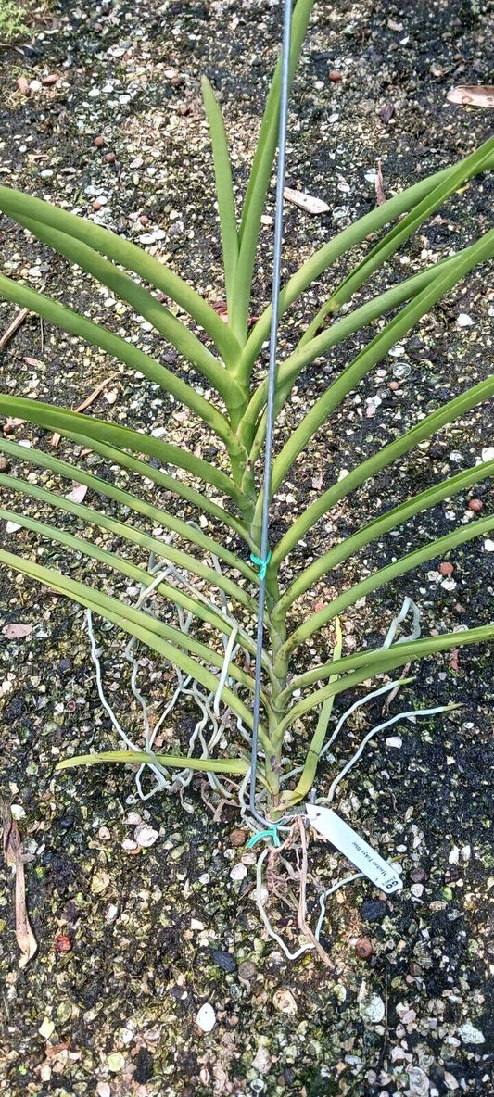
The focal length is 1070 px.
**closer to camera: the spot at pixel (102, 671) or the white label tag at (353, 848)?**
The white label tag at (353, 848)

**the depth at the spot at pixel (295, 493)? Use centimetres. Round it. Say it as you would aloud.**
One hundred twelve centimetres

**Let me know the depth of the spot at pixel (365, 835). Use centimetres. Round it. Say it as you would aloud.**
Ninety-two centimetres

**Let me know the depth of the spot at pixel (138, 883). Use centimetres. Round it. Say it as you would aloud.**
Ninety-one centimetres

